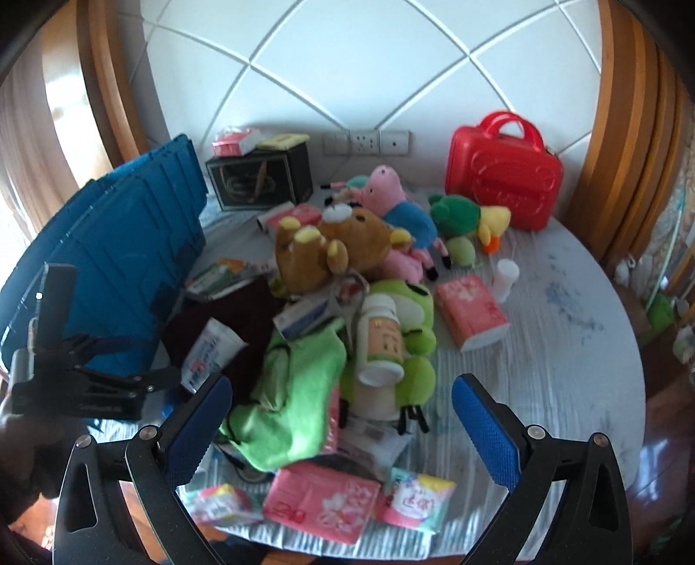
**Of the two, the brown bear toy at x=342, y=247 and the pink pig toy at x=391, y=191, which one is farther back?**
the pink pig toy

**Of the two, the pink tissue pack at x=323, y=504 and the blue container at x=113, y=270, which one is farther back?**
the blue container

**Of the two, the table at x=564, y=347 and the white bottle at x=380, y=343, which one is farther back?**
the table

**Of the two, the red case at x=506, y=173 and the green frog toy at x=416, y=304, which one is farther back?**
the red case

